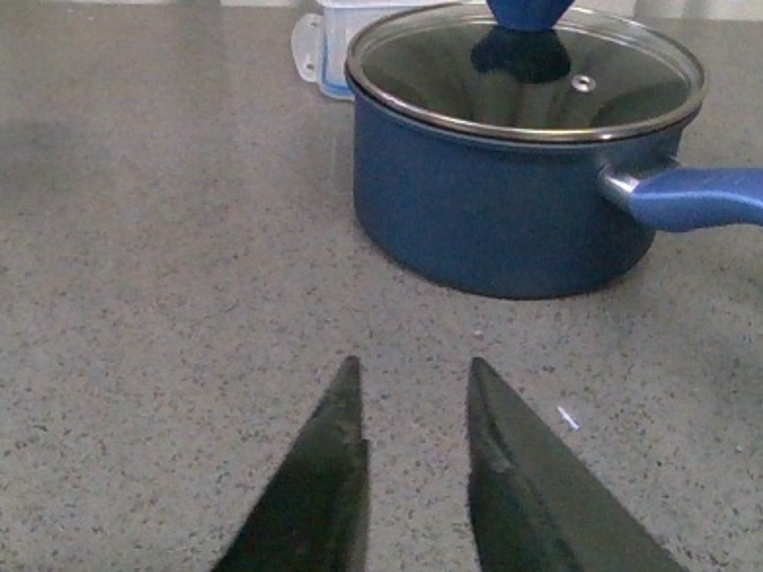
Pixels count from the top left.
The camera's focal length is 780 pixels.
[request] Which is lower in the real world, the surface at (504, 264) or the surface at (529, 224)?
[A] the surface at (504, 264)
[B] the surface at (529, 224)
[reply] A
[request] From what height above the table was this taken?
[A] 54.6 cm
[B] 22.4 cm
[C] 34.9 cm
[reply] B
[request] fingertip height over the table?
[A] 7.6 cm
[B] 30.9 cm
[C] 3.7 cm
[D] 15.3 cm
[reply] D
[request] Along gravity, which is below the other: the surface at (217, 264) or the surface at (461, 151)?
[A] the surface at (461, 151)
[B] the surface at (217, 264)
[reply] B
